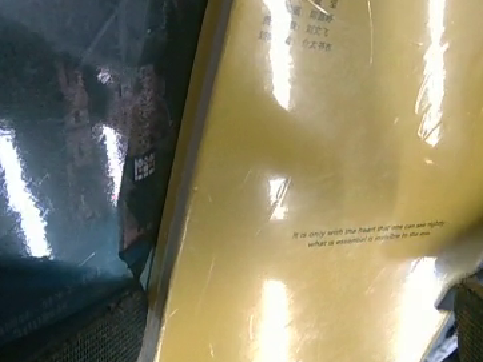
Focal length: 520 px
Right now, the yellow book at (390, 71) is 7 cm from the gripper tips.
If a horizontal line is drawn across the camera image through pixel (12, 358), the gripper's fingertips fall above it.
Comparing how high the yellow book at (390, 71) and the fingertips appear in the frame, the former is higher.
